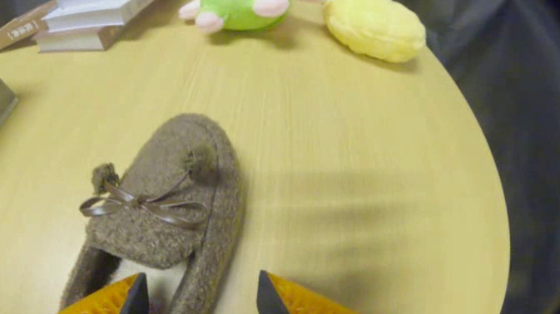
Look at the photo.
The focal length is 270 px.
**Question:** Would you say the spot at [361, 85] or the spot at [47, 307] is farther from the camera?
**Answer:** spot at [361, 85]

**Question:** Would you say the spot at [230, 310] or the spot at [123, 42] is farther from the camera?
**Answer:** spot at [123, 42]

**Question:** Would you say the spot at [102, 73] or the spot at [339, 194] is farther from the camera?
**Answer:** spot at [102, 73]

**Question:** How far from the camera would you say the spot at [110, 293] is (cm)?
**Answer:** 10

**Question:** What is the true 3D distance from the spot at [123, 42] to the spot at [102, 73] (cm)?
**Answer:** 9

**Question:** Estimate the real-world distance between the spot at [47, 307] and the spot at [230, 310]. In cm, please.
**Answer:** 16

